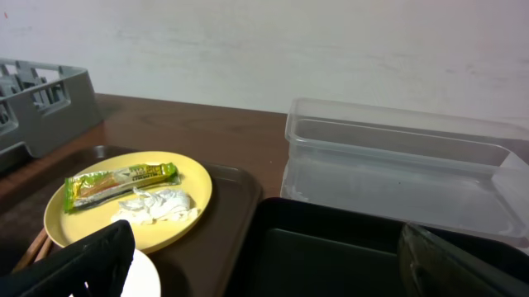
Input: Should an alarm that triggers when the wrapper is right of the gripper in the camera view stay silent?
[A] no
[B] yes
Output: B
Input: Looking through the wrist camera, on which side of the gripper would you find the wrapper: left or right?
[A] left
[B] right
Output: A
